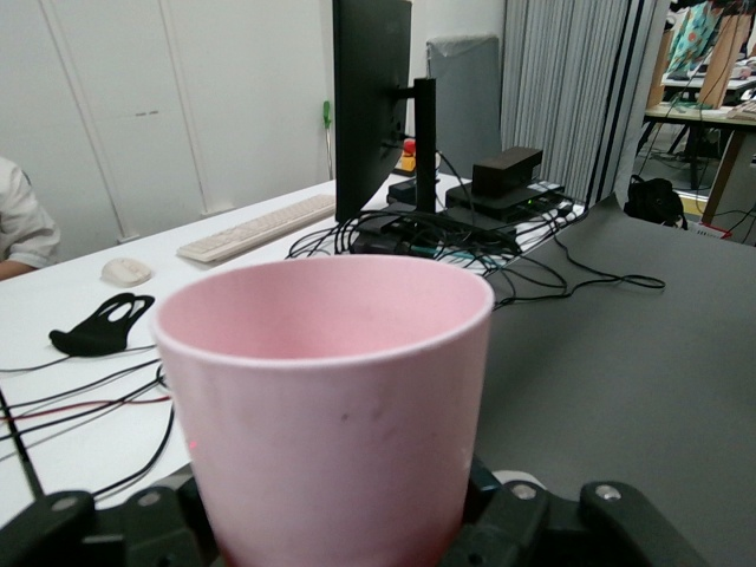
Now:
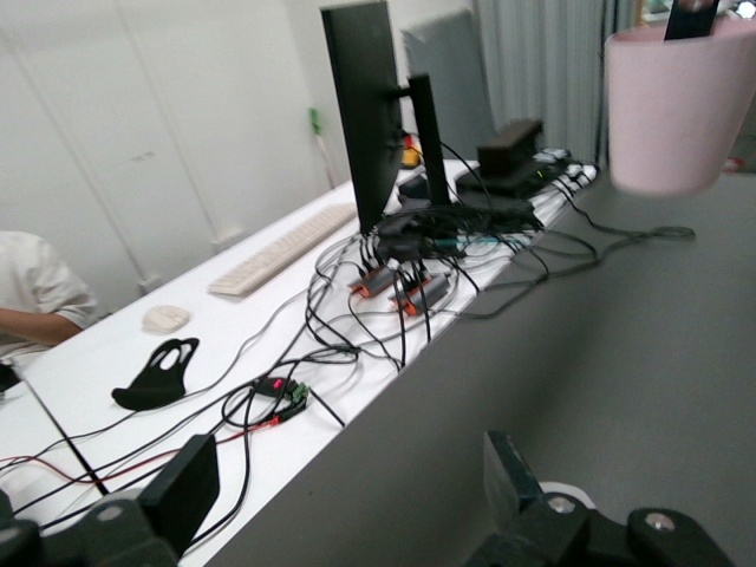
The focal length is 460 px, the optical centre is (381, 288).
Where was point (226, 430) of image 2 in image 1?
[156, 391]
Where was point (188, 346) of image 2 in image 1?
[142, 303]
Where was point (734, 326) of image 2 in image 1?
[681, 379]
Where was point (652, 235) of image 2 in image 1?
[624, 281]
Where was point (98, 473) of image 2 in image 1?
[15, 410]
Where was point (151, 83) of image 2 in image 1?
[169, 42]
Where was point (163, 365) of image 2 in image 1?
[111, 317]
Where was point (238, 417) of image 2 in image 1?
[171, 381]
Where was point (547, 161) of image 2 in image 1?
[539, 192]
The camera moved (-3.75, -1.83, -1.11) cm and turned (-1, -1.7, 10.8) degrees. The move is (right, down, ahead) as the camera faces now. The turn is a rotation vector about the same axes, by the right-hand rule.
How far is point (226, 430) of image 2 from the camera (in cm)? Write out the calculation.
Same point in image 1: (156, 391)
Lens distortion: small
Corrected for the turn = (156, 391) rotated by (1, 1.7, -10.8) degrees = (196, 420)
Shift in x = 196 - 226 = -30 px
Pixels from centre = 196 - 381 = -185 px
Depth = (focal length * move right - pixels from centre * move ahead) / shift = (460 * (-3.75) - (-185) * (-1.11)) / (-30) = (-1725 - 205.35) / (-30) = -1930.35 / (-30) = 64.3 cm
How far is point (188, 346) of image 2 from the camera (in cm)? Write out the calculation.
Same point in image 1: (142, 303)
Lens distortion: small
Corrected for the turn = (142, 303) rotated by (1, 1.7, -10.8) degrees = (165, 337)
Shift in x = 165 - 188 = -23 px
Pixels from centre = 165 - 381 = -216 px
Depth = (focal length * move right - pixels from centre * move ahead) / shift = (460 * (-3.75) - (-216) * (-1.11)) / (-23) = (-1725 - 239.76) / (-23) = -1964.76 / (-23) = 85.4 cm
